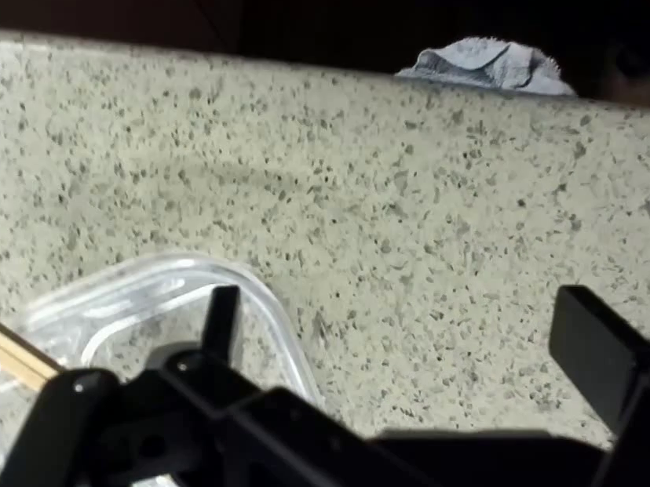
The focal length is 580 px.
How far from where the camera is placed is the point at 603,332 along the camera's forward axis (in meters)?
0.139

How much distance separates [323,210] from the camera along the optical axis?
0.270 meters

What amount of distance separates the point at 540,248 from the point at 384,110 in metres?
0.095

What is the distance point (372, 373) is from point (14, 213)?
0.624 feet

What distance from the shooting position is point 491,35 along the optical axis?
1097mm

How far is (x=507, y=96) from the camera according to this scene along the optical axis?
0.269m

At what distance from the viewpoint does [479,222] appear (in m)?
0.269

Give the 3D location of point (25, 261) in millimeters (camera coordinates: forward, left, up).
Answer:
(275, 147, -9)

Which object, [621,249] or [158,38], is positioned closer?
[621,249]

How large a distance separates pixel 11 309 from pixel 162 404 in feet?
0.680

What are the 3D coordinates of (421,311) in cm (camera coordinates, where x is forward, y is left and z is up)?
(27.0, -4.5, -3.2)

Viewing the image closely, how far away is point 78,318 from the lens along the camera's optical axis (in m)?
0.275

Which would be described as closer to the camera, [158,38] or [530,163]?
[530,163]

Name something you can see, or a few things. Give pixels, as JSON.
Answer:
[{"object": "clear container", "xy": [133, 314]}]

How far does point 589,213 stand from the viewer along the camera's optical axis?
0.267 m

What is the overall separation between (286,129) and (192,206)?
58 millimetres

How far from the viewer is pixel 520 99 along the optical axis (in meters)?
0.268
